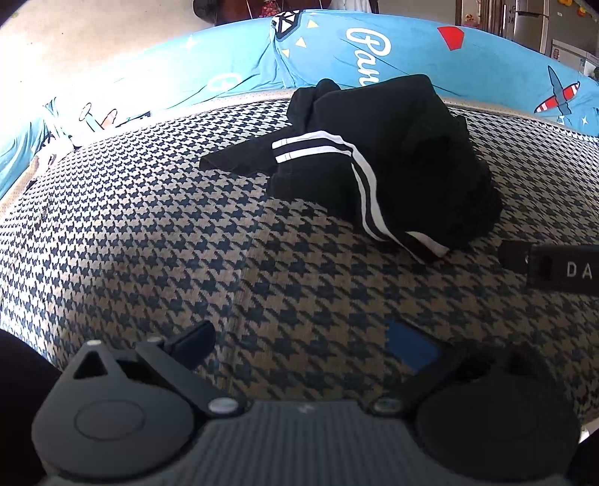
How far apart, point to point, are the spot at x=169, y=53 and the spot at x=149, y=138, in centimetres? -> They're about 20.9 cm apart.
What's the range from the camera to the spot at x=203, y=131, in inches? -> Estimated at 15.7 in.
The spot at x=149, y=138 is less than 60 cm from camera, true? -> Yes
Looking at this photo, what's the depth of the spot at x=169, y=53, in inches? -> Roughly 16.4 in from the viewpoint.
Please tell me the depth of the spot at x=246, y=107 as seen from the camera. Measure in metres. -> Looks like 0.442 m.
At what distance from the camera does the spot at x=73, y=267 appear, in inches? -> Its depth is about 9.6 in.
